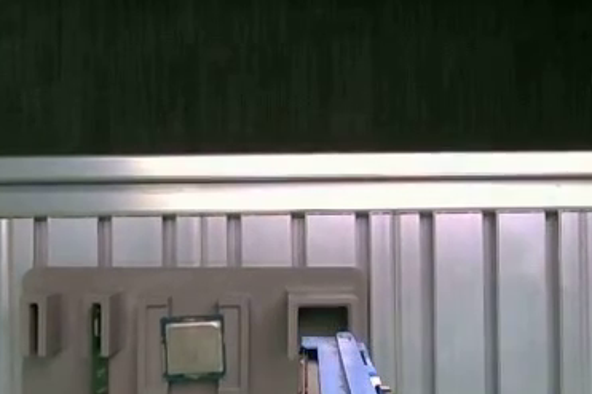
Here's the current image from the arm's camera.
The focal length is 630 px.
The physical width of the small silver chip comes out to 3.4 centimetres.
The small silver chip has a depth from the camera of 36.8 centimetres.
